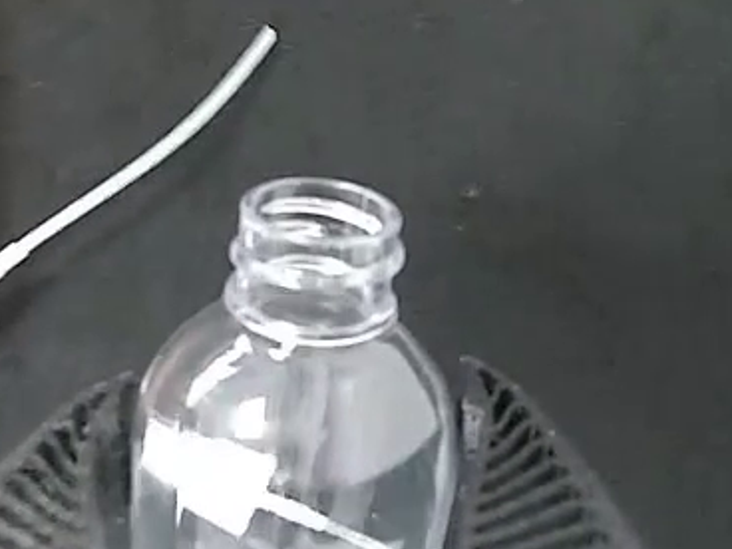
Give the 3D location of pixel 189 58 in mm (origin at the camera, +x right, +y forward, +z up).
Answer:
(-48, 245, 59)

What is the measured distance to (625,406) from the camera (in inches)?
9.67

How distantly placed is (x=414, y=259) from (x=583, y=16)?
0.281ft

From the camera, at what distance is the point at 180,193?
0.238 m

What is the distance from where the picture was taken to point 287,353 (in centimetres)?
11.4

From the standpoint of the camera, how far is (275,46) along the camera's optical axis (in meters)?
0.249

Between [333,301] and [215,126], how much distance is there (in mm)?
140

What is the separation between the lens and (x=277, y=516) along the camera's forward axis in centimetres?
11.1

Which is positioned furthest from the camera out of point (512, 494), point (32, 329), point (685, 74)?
point (685, 74)

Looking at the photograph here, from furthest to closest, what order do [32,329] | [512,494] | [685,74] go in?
[685,74] → [32,329] → [512,494]

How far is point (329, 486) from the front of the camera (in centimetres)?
11.2

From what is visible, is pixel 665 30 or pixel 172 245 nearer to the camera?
pixel 172 245

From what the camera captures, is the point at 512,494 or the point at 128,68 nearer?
the point at 512,494

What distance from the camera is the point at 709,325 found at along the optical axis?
253mm

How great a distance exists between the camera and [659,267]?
0.832 ft

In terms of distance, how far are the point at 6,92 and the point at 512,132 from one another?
0.452ft

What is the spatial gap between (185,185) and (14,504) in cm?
14.8

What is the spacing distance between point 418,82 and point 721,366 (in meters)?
0.112

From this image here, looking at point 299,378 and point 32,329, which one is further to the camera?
point 32,329

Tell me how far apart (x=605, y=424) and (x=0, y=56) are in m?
0.189

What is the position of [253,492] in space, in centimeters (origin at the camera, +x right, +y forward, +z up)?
(-1.4, 11.1, -2.7)

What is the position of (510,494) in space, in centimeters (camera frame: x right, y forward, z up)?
(1.6, 10.5, -2.5)

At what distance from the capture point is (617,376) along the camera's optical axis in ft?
0.810
